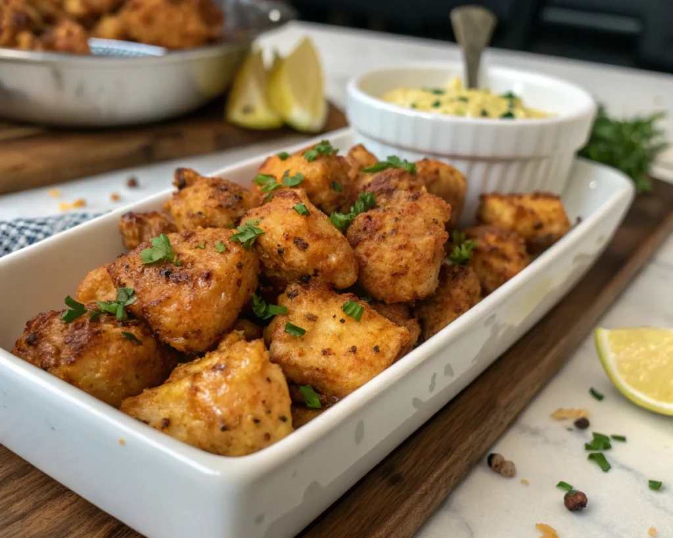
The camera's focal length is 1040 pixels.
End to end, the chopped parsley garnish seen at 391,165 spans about 2 cm.
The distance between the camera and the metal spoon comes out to 45 cm.
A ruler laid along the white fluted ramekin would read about 9 cm.
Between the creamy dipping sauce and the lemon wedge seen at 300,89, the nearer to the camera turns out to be the creamy dipping sauce.
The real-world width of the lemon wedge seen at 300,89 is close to 3 cm.
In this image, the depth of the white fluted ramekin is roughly 39 cm.
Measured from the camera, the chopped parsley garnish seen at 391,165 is 34 cm away.
